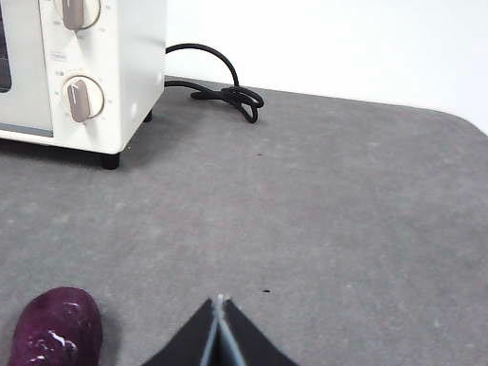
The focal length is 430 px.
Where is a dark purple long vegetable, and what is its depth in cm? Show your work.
Pixel: (54, 342)
Opposite edges: (13, 334), (99, 352)
Span in pixels = √((99 − 13)² + (352 − 334)²) = 88 px
Actual span ≈ 4.3 cm
Distance from the camera = focal length × actual span / span in pixels = 430 × 4.3 / 88 = 21.0 cm
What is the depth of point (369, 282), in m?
0.340
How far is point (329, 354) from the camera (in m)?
0.275
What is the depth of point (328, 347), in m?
0.280
